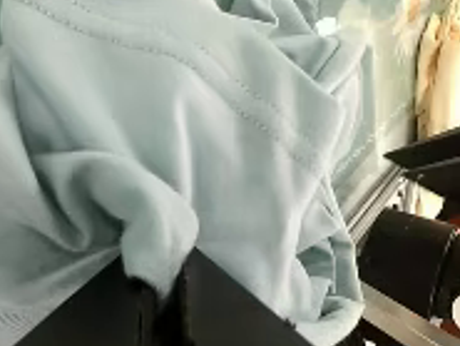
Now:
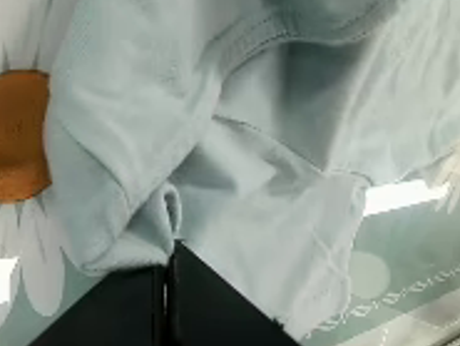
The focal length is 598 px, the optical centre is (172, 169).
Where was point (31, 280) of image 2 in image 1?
out of view
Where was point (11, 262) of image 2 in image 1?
out of view
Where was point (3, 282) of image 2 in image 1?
out of view
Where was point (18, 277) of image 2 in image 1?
out of view
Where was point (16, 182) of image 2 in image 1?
out of view
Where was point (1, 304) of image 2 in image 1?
out of view
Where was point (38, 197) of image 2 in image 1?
out of view
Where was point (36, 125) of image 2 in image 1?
out of view
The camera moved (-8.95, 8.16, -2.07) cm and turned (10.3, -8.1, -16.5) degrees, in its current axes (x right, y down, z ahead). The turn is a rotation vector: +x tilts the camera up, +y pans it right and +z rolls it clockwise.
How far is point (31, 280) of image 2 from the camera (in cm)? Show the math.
Same point in image 1: out of view, so can't triangulate
Depth by eye ~ 18.8 cm
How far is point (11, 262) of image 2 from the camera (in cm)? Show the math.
Same point in image 1: out of view, so can't triangulate
Depth by eye ~ 18.1 cm
